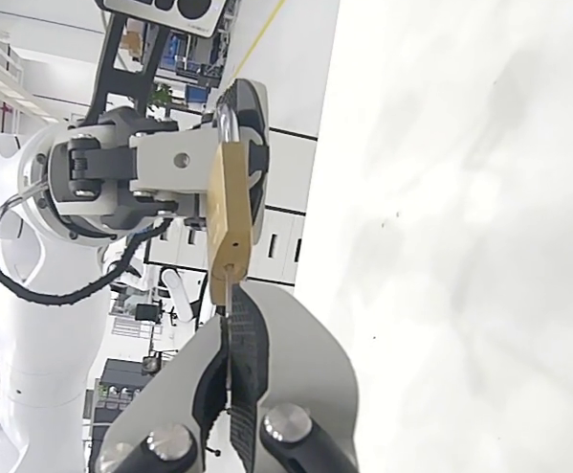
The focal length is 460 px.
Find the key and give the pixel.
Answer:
[230, 315]

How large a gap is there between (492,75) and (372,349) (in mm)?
206

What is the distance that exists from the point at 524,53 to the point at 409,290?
0.155 m

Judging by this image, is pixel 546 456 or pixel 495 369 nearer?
pixel 546 456

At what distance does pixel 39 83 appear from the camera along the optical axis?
5.765 meters

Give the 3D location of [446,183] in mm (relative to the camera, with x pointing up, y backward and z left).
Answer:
(32, -332, -106)

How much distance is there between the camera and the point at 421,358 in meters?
0.319

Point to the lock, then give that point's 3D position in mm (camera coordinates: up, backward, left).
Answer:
(229, 213), at (6, -131, 15)

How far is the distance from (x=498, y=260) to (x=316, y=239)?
0.292 meters

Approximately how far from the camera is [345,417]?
9.2 cm

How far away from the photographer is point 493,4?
1.050 ft

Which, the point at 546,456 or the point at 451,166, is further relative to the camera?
the point at 451,166

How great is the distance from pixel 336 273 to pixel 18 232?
0.304 metres

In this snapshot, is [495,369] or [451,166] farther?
[451,166]

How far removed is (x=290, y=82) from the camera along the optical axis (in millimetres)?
3497

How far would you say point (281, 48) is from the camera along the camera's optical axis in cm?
384.4

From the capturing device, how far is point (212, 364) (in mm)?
105

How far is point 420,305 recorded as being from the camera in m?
0.333

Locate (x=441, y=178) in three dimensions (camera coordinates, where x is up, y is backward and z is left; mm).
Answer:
(36, -337, -105)
